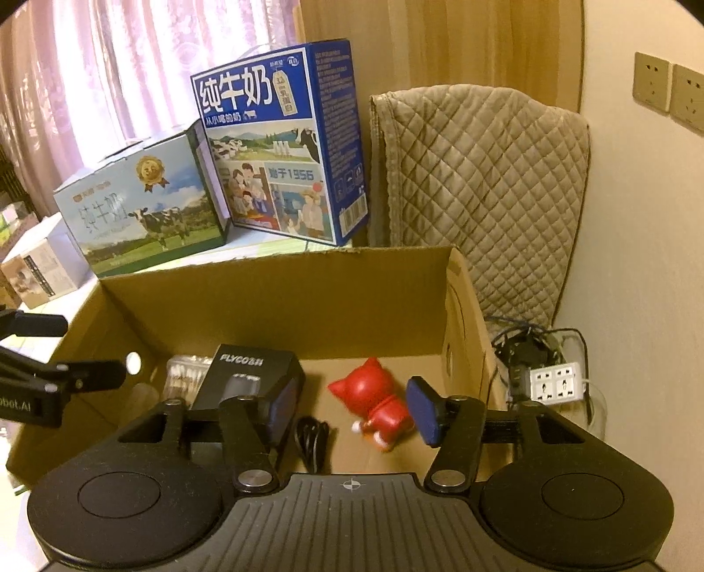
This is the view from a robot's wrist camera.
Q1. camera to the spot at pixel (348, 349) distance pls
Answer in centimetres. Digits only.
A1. 31.3

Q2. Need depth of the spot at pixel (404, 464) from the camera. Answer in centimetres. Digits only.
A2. 24.3

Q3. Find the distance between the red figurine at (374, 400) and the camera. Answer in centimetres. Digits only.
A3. 25.2

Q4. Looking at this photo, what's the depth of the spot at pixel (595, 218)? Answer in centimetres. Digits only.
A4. 49.9

